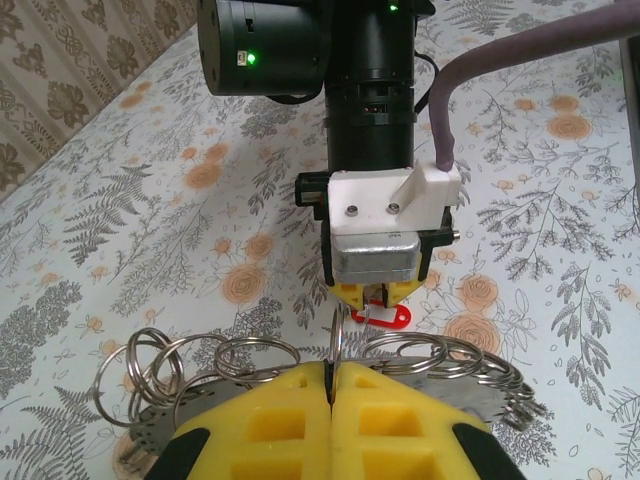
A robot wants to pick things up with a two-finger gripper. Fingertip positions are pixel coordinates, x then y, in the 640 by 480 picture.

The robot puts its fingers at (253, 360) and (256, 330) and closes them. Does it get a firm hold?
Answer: Yes

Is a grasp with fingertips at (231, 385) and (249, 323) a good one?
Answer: Yes

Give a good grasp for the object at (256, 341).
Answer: [[200, 351], [303, 351]]

